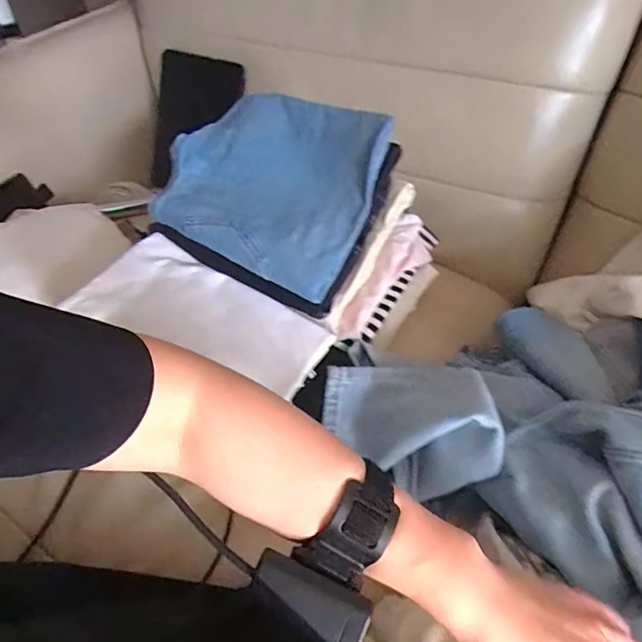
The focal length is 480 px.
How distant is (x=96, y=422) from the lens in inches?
9.47

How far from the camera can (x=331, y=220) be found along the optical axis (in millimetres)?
509

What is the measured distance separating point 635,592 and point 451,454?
0.16 meters

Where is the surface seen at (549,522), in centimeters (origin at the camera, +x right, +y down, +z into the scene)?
(18.7, 16.5, 39.4)

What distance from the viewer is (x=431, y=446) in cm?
44.9

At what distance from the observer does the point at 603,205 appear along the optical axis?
0.69m

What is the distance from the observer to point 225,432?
272 millimetres

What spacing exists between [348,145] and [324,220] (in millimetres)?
99

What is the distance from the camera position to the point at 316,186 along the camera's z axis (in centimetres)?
55.1

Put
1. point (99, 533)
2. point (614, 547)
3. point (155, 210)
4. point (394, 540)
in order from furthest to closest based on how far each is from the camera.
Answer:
point (155, 210) → point (99, 533) → point (614, 547) → point (394, 540)

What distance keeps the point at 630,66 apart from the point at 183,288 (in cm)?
64.6

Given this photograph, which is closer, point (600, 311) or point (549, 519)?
point (549, 519)

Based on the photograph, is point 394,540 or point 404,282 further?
point 404,282

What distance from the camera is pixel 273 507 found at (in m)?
0.28

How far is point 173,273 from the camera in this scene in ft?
1.76

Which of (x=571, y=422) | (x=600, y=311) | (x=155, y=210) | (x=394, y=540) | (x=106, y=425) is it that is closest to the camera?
(x=106, y=425)

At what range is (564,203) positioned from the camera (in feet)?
2.47

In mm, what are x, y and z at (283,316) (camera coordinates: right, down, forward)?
(-39, -4, 504)

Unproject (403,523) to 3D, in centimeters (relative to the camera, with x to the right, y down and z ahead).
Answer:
(4.8, 11.8, 28.1)

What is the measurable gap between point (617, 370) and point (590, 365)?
0.094 feet

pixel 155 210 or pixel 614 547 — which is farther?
pixel 155 210

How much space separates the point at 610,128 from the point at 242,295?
0.55m

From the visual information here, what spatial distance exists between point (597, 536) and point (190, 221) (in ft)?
1.61
